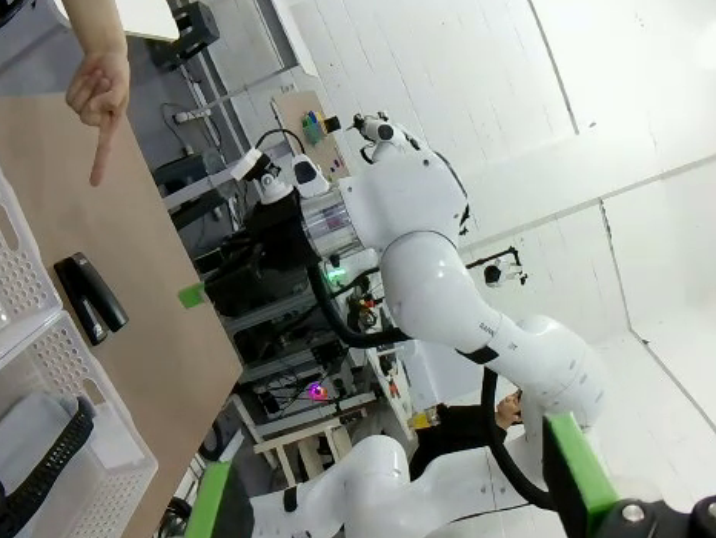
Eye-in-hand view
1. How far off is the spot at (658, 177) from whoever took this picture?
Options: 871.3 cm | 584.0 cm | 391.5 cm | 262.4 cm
391.5 cm
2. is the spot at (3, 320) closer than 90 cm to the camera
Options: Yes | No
Yes
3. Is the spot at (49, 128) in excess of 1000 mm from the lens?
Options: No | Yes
No
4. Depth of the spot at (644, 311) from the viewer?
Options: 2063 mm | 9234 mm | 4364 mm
4364 mm
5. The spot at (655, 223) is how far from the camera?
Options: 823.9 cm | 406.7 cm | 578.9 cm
406.7 cm
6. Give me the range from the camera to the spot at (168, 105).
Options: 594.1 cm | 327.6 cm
327.6 cm
